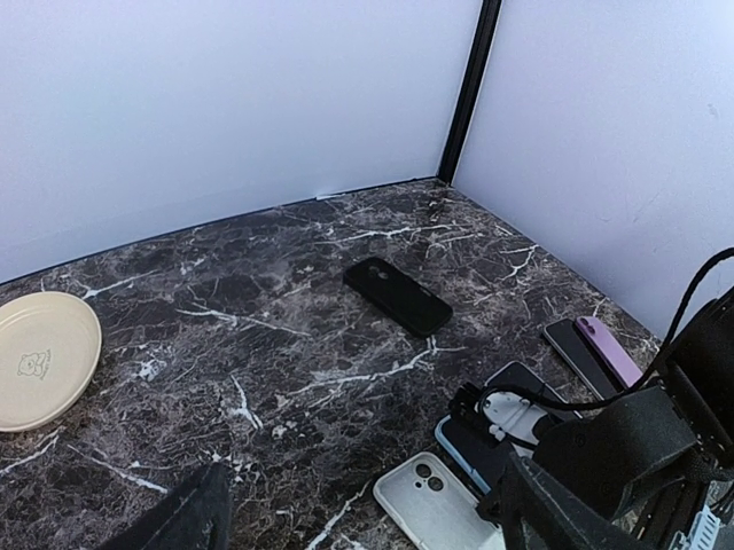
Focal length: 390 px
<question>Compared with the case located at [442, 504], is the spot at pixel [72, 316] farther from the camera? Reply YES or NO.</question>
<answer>YES.</answer>
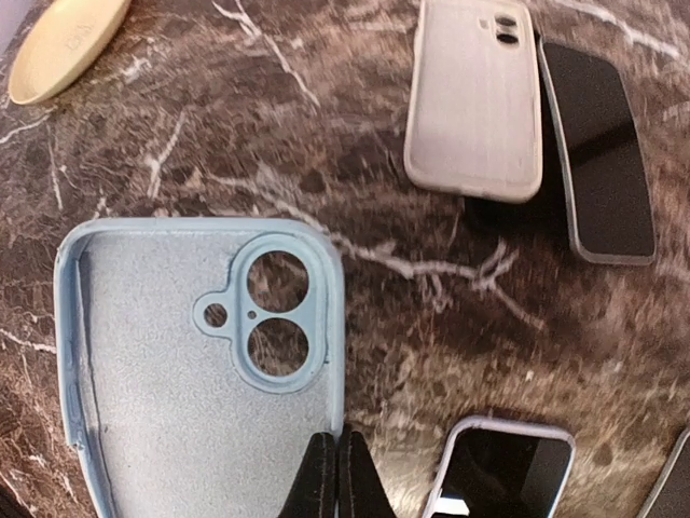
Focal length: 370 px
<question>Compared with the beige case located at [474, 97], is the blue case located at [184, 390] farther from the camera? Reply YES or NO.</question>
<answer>NO.</answer>
